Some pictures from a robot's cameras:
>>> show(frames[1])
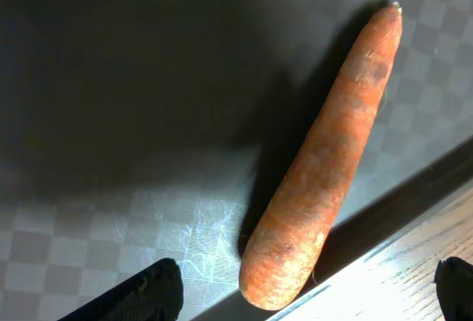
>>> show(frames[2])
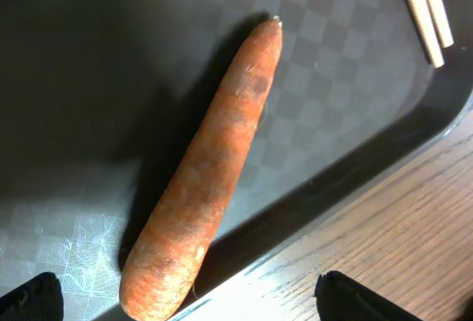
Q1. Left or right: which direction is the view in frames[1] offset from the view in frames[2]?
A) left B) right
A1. A

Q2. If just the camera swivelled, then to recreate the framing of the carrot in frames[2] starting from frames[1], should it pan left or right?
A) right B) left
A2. A

